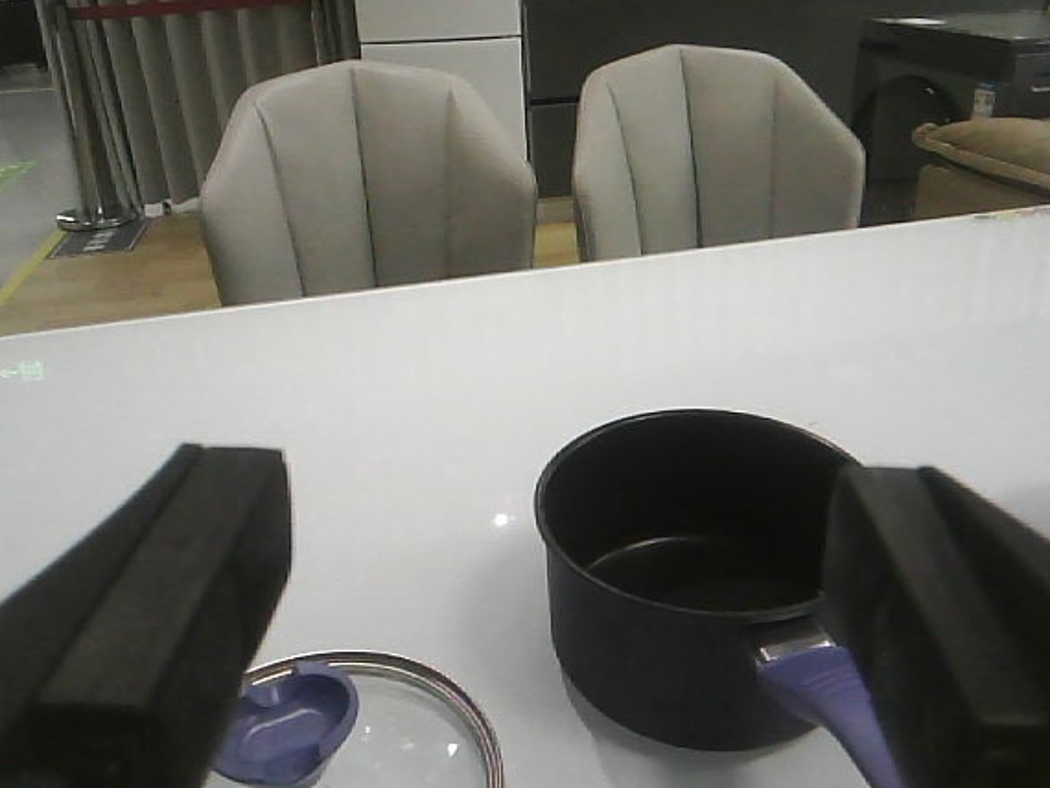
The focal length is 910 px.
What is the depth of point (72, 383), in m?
0.752
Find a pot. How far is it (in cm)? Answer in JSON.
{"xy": [682, 520], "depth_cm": 52.6}
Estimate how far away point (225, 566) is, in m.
0.092
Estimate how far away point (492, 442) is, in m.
0.652
